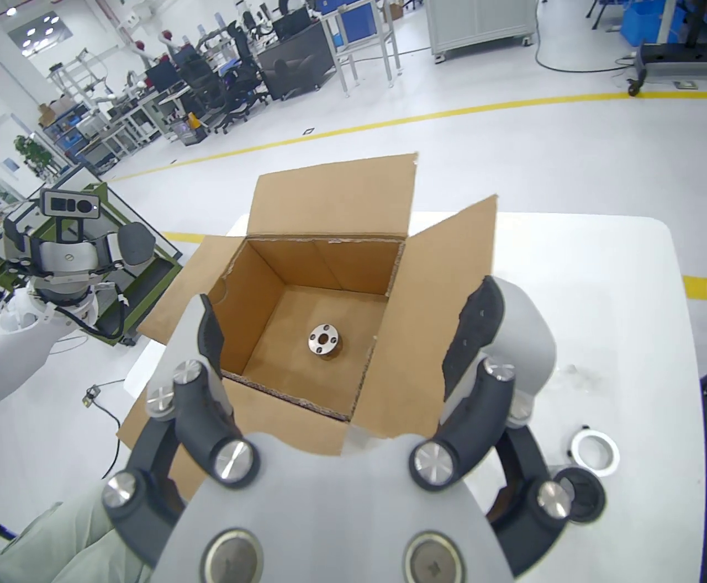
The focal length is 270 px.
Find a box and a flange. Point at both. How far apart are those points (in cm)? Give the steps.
Box: pixel (308, 266), depth ≈ 50.2 cm
Flange: pixel (323, 338), depth ≈ 47.1 cm
Difference in the image plane ≈ 13.4 cm
Depth difference = 50.2 − 47.1 = 3.1 cm
Distance = √(difference in the image plane² + depth difference²) = √(13.4² + 3.1²) = 13.8 cm
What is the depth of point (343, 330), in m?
0.481
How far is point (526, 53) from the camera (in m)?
2.212
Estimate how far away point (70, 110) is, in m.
3.931
